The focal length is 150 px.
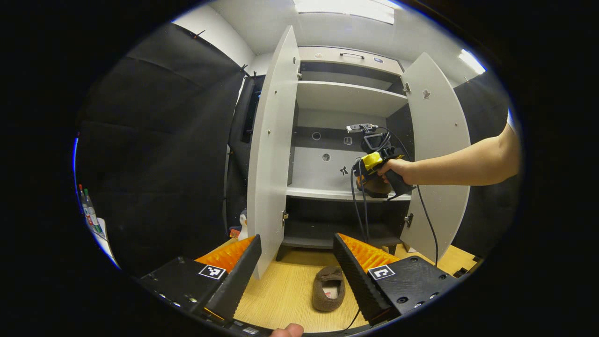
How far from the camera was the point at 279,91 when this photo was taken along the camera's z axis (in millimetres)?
276

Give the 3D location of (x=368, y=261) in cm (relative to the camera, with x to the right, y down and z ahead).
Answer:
(5.2, 7.8, 8.4)

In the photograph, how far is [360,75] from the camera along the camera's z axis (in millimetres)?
530

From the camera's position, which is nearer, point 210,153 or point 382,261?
point 382,261

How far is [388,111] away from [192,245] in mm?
1488

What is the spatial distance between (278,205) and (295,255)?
0.350 meters

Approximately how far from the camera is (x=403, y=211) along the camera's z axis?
0.465 m

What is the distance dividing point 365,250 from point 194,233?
106.8cm

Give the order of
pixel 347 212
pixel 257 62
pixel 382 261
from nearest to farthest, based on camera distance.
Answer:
pixel 382 261 → pixel 347 212 → pixel 257 62

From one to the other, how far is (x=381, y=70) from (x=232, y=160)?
3.732 ft

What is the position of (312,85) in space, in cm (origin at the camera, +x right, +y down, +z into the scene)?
(5.6, -38.2, 49.6)

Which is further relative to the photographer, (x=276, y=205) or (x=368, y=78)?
(x=368, y=78)

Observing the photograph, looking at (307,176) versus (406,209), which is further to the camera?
(307,176)

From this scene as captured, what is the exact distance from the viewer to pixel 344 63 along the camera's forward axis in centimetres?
46.7

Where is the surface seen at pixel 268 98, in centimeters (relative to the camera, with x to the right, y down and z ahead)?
(-5.1, -13.8, 22.0)

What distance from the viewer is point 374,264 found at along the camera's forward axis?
0.079 m

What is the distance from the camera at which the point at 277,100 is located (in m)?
0.274

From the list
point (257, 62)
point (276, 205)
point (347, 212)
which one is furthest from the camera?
point (257, 62)

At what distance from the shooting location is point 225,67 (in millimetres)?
779

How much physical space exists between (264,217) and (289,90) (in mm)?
379

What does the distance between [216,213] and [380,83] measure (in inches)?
55.28

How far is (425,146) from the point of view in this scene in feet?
1.178

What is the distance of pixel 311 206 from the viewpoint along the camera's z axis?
71.1 cm
